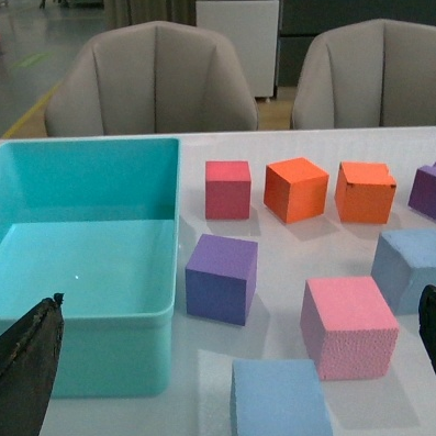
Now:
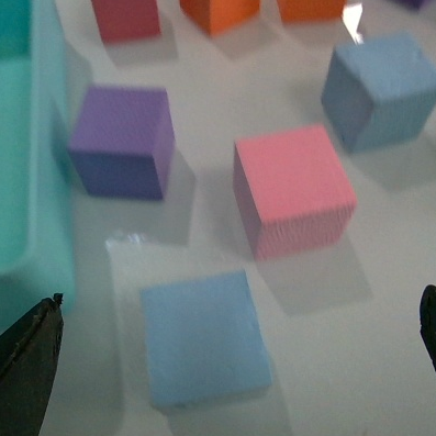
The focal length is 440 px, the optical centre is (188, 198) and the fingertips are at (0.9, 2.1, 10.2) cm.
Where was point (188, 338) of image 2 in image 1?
[268, 396]
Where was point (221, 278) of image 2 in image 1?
[295, 361]
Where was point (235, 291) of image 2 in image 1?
[305, 371]
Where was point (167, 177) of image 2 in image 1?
[249, 309]
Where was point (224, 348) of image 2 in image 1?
[296, 407]
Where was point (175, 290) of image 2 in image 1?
[259, 364]
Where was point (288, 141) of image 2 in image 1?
[346, 282]
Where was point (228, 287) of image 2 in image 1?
[300, 367]
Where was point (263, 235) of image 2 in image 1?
[325, 344]
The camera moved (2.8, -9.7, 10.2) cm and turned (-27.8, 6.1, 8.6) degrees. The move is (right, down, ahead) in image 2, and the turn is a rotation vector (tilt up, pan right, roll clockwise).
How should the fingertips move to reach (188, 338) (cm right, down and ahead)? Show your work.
Same point in image 1: (268, 396)
Lens distortion: small
With the camera's turn undone = (268, 396) rotated by (27.8, -6.1, -8.6) degrees = (226, 161)
Parallax in y = 161 - 338 = -177 px
Pixels from centre = 161 - 198 = -37 px
Depth = (focal length · move down - pixels from centre · move ahead) / parallax = (440 · (-9.7) - (-37) · 10.2) / (-177) = (-4268 - (-377.4)) / (-177) = -3890.6 / (-177) = 22.0 cm
Right of the camera = (x - centre x) · depth / focal length = (188 - 188) · 22.0 / 440 = 0.0 cm
Down from the camera = (y - centre y) · depth / focal length = (338 - 198) · 22.0 / 440 = 7.0 cm
From the fingertips = (right, down, depth) - fingertips = (0.0, 7.0, 22.0) - (0.9, 2.1, 10.2) = (-0.9, 4.9, 11.8) cm
Between the fingers? no
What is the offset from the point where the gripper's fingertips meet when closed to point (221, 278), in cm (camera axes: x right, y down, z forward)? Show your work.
Same point in image 1: (295, 361)
Lens distortion: small
With the camera's turn undone = (295, 361) rotated by (27.8, -6.1, -8.6) degrees = (248, 127)
Parallax in y = 127 - 278 = -151 px
Pixels from centre = 127 - 198 = -71 px
Depth = (focal length · move down - pixels from centre · move ahead) / parallax = (440 · (-9.7) - (-71) · 10.2) / (-151) = (-4268 - (-724.2)) / (-151) = -3543.8 / (-151) = 23.5 cm
Right of the camera = (x - centre x) · depth / focal length = (221 - 188) · 23.5 / 440 = 1.8 cm
Down from the camera = (y - centre y) · depth / focal length = (278 - 198) · 23.5 / 440 = 4.3 cm
From the fingertips = (right, down, depth) - fingertips = (1.8, 4.3, 23.5) - (0.9, 2.1, 10.2) = (0.9, 2.2, 13.3) cm
Between the fingers? no
